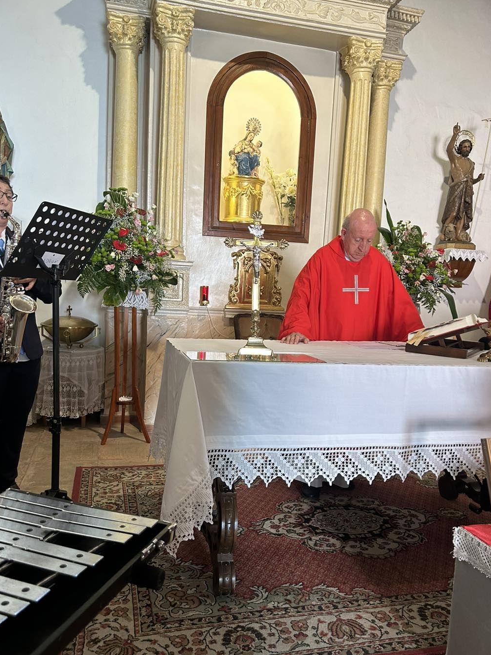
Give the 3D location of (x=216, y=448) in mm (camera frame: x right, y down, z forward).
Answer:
(-120, 503, 2320)

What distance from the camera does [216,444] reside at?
2319 mm

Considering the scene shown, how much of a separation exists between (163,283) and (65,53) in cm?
291

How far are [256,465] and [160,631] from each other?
0.77m

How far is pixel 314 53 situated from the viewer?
6655mm

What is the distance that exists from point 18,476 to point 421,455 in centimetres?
292

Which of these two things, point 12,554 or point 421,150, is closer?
point 12,554

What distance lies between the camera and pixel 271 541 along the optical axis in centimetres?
314

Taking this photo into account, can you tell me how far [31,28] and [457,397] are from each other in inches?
231

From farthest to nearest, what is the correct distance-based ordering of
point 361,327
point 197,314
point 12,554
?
point 197,314 → point 361,327 → point 12,554

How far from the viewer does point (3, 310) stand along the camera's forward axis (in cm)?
316

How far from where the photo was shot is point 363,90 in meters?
6.47

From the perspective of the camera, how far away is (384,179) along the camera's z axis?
7128 millimetres

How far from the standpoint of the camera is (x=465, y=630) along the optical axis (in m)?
1.95

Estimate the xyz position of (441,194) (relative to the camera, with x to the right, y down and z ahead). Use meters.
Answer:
(2.59, -1.77, 7.46)

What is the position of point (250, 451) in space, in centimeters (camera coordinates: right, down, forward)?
(2, 54, 242)

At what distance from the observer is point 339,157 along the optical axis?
267 inches

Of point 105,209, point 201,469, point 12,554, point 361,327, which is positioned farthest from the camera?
point 105,209

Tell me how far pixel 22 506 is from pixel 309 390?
50.6 inches

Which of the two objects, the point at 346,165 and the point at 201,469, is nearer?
the point at 201,469

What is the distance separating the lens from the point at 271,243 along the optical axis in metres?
2.75

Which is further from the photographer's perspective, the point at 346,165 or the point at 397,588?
the point at 346,165

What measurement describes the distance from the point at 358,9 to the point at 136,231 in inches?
142
